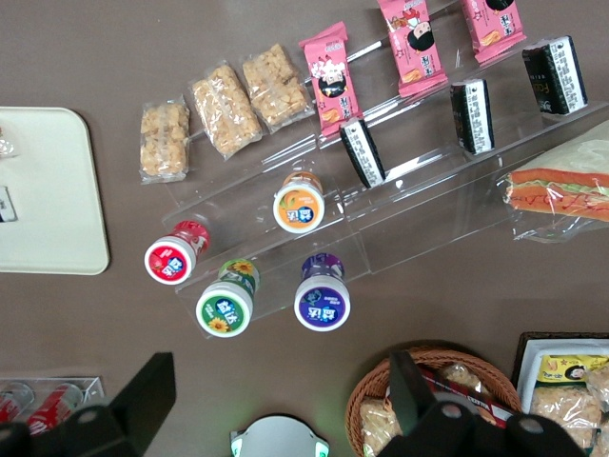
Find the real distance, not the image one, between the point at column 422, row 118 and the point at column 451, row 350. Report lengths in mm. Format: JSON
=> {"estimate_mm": 353}
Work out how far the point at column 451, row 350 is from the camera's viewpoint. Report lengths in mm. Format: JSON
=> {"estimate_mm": 566}
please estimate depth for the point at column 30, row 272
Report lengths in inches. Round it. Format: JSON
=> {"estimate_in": 24}
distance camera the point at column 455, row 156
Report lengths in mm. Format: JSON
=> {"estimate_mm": 519}
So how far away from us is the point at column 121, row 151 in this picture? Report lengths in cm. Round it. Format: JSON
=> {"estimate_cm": 55}
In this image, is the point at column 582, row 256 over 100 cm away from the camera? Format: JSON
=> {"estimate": false}
